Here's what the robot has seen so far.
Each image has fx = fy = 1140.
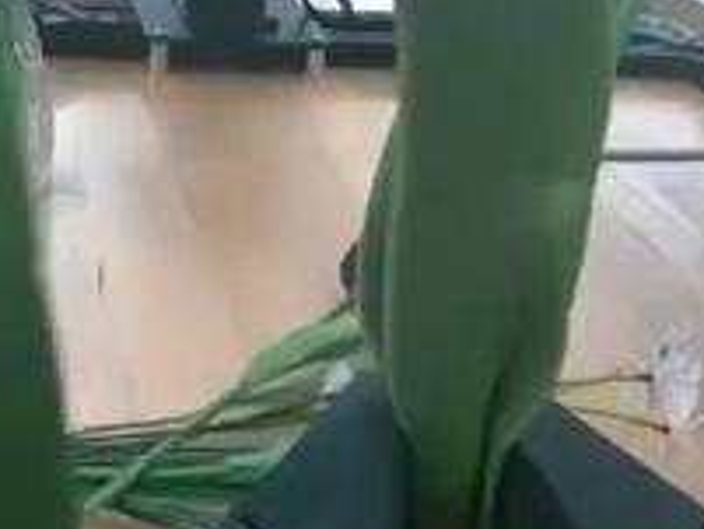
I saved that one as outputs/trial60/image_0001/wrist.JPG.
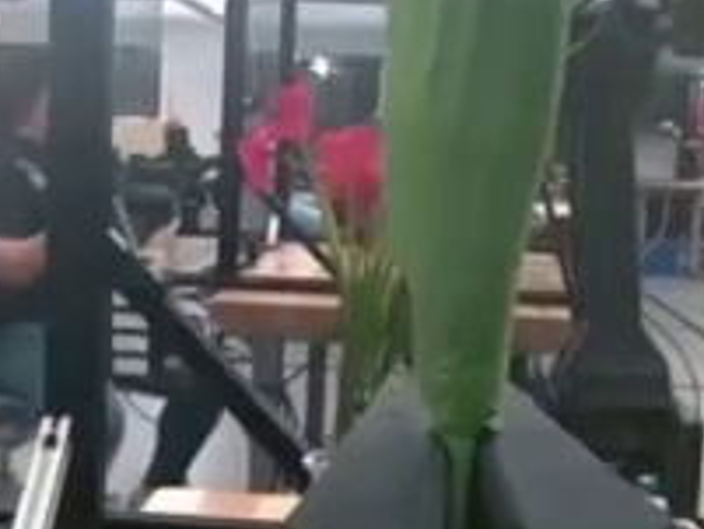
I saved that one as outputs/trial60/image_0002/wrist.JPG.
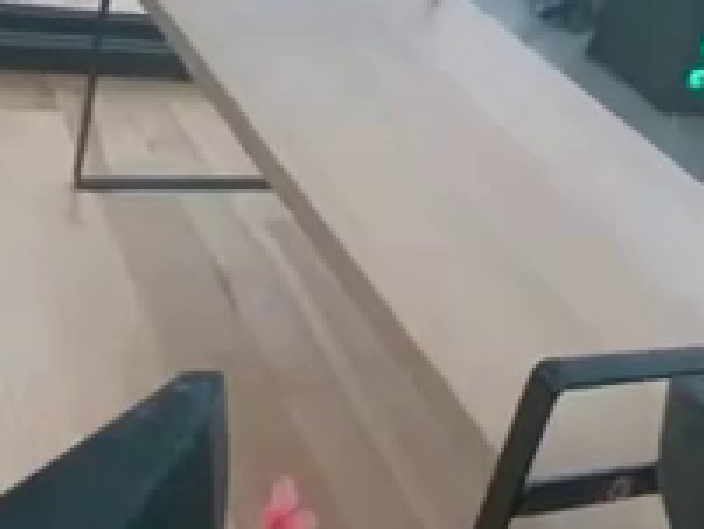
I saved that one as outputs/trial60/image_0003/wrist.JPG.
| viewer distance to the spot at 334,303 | 0.629 m. |
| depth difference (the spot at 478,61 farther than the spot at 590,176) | 0.088 m. |
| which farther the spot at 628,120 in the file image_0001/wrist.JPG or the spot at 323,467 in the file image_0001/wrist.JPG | The spot at 628,120 in the file image_0001/wrist.JPG. |
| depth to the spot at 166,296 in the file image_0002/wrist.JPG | 0.771 m. |
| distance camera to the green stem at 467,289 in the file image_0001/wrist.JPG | 0.093 m. |
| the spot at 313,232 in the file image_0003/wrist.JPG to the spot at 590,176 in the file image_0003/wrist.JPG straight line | 0.145 m. |
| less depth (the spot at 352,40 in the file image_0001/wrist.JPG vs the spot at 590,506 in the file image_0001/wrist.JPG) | The spot at 590,506 in the file image_0001/wrist.JPG. |
